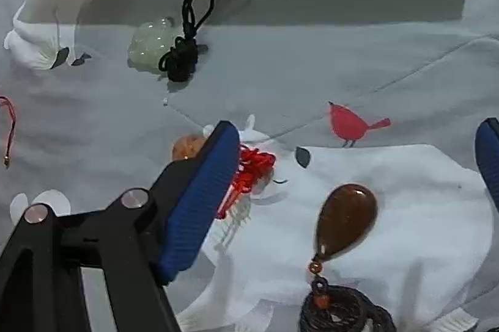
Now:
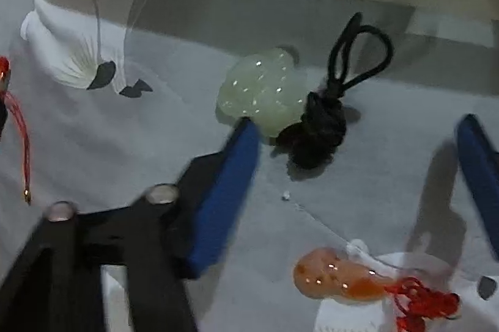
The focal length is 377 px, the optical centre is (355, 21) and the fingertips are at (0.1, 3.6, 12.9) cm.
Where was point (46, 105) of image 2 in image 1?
[22, 85]
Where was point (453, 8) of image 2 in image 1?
out of view
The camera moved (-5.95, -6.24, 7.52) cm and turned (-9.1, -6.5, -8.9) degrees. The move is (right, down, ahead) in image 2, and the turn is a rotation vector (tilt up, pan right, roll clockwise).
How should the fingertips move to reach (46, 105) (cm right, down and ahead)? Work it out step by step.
Same point in image 1: (22, 85)
Lens distortion: too large to triangulate
Depth by eye ≈ 13.6 cm
Right of the camera ≈ -15.2 cm
Down from the camera ≈ 4.2 cm
Offset = (right, down, depth) − fingertips = (-15.2, 4.2, 13.6) − (0.1, 3.6, 12.9) = (-15.3, 0.6, 0.7) cm
Between the fingers? no
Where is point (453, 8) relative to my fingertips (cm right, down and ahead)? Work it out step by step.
Same point in image 1: out of view, so can't triangulate
Depth by eye ≈ 13.8 cm
Right of the camera = (x − centre x) × depth ÷ focal length = (453 − 355) × 13.8 ÷ 377 = 3.6 cm
Down from the camera = (y − centre y) × depth ÷ focal length = (8 − 21) × 13.8 ÷ 377 = -0.5 cm
Offset = (right, down, depth) − fingertips = (3.6, -0.5, 13.8) − (0.1, 3.6, 12.9) = (3.5, -4.1, 0.9) cm
Between the fingers? no
